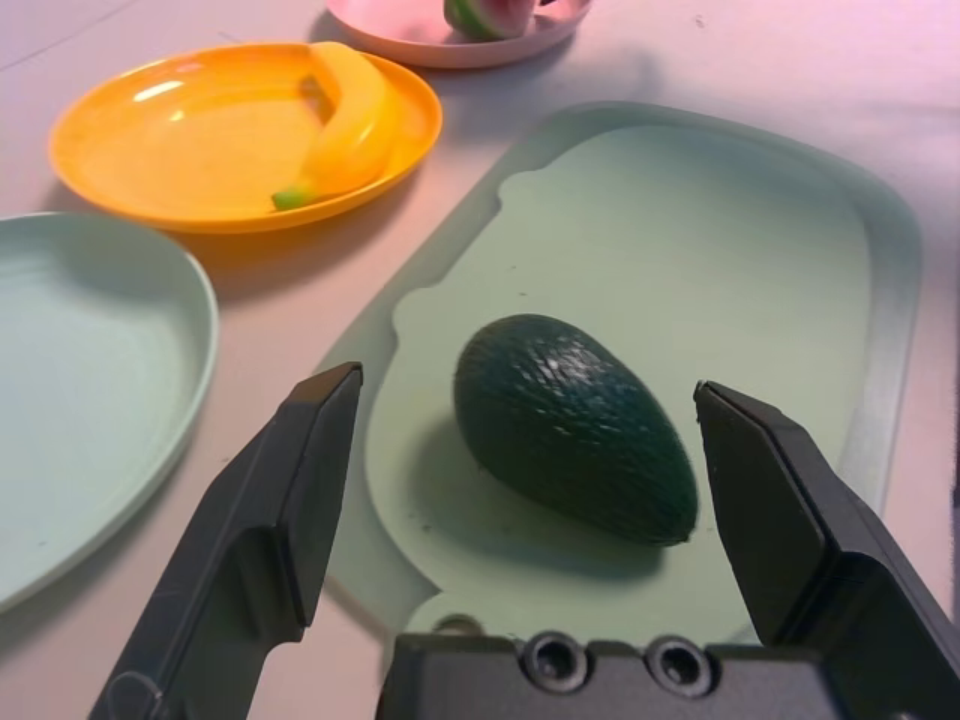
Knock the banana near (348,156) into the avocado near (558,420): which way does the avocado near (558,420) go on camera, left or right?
right

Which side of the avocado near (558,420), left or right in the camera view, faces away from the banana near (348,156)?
right

